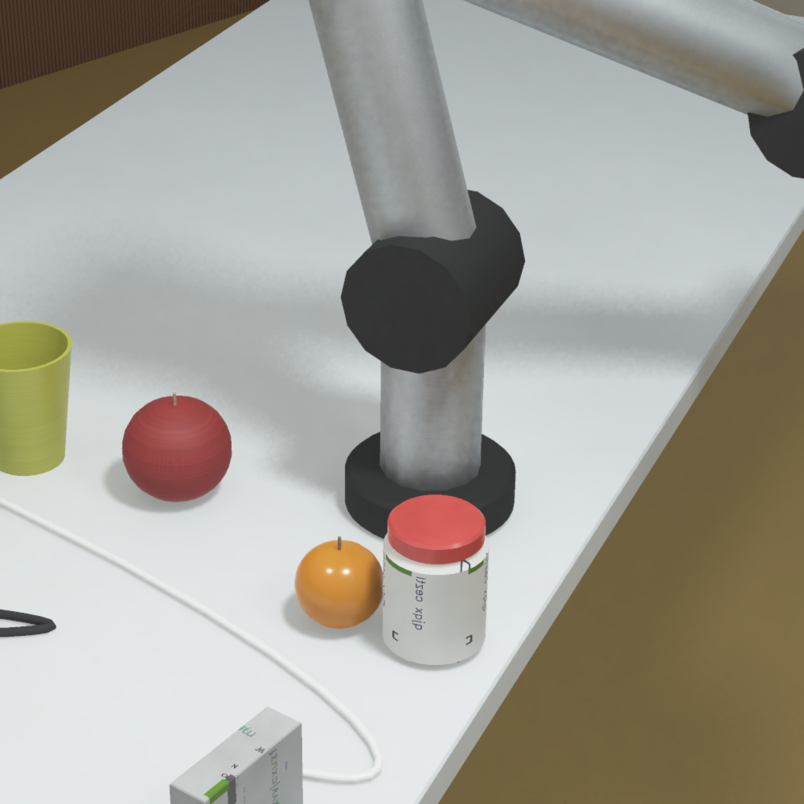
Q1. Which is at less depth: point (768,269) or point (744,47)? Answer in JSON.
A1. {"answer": "point (744,47)"}

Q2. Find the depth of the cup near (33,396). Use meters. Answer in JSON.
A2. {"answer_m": 1.56}

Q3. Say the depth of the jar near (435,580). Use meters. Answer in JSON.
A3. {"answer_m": 1.36}

